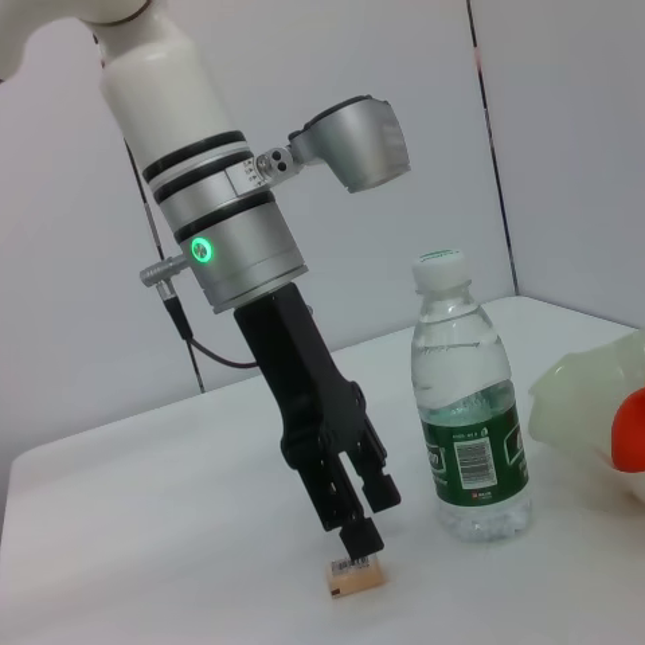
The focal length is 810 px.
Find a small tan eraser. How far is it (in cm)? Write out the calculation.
Location: (350, 577)
Edge pixels: (327, 581), (381, 568)
Size in pixels = √((381 - 327)² + (581 - 568)²) = 56 px
Physical size ≈ 3.2 cm
Distance = focal length · physical size / size in pixels = 810 · 3.2 / 56 = 46.3 cm
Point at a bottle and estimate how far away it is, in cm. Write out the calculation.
Location: (460, 366)
Edge pixels: (437, 251), (493, 539)
Size in pixels = √((493 - 437)² + (539 - 251)²) = 293 px
Physical size ≈ 18.0 cm
Distance = focal length · physical size / size in pixels = 810 · 18.0 / 293 = 49.8 cm
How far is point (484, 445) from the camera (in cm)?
47.9
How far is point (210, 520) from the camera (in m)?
0.61
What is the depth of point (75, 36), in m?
0.80
